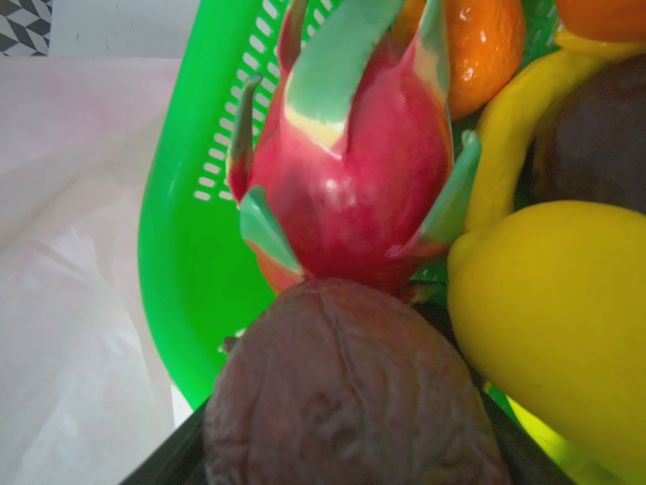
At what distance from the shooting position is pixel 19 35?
469 millimetres

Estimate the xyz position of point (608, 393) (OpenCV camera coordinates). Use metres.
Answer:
(0.063, 0.031, 0.055)

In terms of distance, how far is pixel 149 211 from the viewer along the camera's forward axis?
0.133m

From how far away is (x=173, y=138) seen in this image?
129 mm

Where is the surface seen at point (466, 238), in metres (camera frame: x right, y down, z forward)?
(0.049, -0.001, 0.090)

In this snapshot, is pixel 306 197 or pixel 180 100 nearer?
pixel 306 197

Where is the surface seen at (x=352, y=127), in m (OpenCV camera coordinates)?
(0.009, -0.032, 0.080)

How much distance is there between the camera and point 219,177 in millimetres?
143

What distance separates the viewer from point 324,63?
0.080 meters

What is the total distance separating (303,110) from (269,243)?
0.038 m

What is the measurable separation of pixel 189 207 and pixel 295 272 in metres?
0.083

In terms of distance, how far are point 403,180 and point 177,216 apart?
0.360 ft

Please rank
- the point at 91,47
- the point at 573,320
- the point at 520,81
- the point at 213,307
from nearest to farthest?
the point at 573,320, the point at 520,81, the point at 213,307, the point at 91,47

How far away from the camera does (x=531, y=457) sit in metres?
0.057

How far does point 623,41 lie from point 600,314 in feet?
0.314

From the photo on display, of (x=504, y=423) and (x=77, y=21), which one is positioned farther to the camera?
(x=77, y=21)

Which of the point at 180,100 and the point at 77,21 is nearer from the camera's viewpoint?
the point at 180,100

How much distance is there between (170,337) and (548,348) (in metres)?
0.147

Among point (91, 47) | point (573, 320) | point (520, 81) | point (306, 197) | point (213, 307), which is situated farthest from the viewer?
point (91, 47)

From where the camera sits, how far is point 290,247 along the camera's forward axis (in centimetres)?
8.1

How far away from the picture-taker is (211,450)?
0.210 feet

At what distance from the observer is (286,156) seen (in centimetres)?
8.5
